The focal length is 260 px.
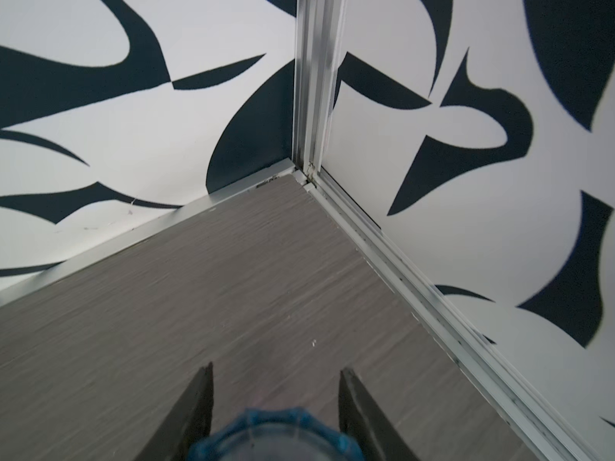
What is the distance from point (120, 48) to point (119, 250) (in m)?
0.204

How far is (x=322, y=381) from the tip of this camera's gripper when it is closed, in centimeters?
14.4

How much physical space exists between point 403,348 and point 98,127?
339 mm

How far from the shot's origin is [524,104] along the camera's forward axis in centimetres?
19.4

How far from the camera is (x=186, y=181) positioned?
31.9 cm

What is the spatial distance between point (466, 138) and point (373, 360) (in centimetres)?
19.5

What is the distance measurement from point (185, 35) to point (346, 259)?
0.842 feet

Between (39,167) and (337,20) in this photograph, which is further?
(337,20)

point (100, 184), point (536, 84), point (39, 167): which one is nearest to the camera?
point (536, 84)

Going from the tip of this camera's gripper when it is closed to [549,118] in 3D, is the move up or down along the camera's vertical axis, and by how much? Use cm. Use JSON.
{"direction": "up", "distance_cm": 11.9}

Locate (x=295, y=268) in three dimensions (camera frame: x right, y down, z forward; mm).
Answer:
(-15, 39, 280)

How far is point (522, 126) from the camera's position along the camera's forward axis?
0.200 meters

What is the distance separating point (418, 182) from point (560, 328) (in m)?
0.166

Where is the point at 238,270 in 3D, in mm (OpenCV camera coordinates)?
(-77, 41, 276)

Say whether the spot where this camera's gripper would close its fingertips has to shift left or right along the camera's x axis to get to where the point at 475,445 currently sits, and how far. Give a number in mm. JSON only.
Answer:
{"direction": "right", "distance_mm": 133}

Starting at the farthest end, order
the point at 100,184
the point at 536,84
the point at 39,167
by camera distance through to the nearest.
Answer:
the point at 100,184 → the point at 39,167 → the point at 536,84

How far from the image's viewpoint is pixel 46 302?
0.244 m

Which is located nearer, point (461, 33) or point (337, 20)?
point (461, 33)

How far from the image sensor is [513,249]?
246mm

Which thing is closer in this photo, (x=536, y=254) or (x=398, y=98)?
(x=536, y=254)

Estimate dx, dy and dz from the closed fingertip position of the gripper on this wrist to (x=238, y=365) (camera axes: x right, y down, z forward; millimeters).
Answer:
(-52, 59, 127)

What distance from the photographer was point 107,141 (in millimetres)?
236

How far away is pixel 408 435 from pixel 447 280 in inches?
6.49

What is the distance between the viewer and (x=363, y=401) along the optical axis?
0.076 metres

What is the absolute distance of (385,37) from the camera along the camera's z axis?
0.833ft

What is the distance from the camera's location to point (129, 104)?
228 millimetres

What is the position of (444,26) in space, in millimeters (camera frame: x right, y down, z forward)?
(104, -147, 213)
